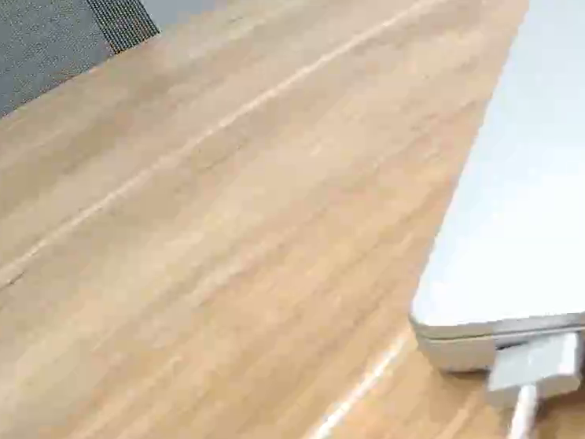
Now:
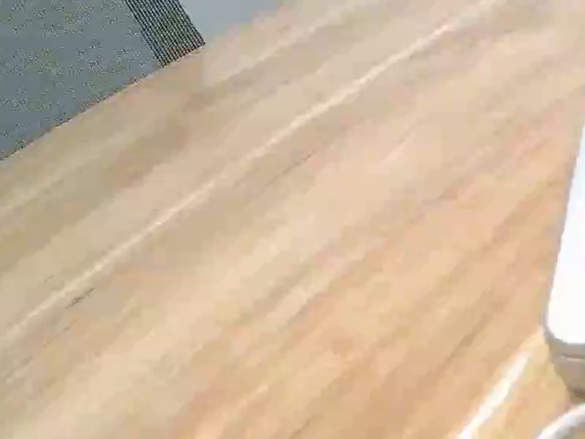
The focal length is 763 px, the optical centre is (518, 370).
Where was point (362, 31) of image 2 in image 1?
[306, 26]
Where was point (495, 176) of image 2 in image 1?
[405, 171]
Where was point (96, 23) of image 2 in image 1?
[51, 10]
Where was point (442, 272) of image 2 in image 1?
[343, 261]
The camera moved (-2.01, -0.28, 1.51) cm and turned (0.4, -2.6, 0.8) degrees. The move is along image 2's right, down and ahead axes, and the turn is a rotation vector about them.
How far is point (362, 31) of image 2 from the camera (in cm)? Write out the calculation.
In image 1: (306, 26)
Lens distortion: too large to triangulate
Estimated depth ~ 47.1 cm
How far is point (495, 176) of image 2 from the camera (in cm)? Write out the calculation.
In image 1: (405, 171)
Lens distortion: small
With the camera's turn undone = (405, 171) rotated by (-0.4, 2.6, -0.8) degrees = (438, 179)
Parallax in x = 438 - 495 = -57 px
Pixels from centre = 438 - 518 = -80 px
Depth = (focal length * move right - pixels from centre * move ahead) / parallax = (763 * (-2.01) - (-80) * 1.51) / (-57) = (-1533.63 - (-120.8)) / (-57) = -1412.83 / (-57) = 24.8 cm
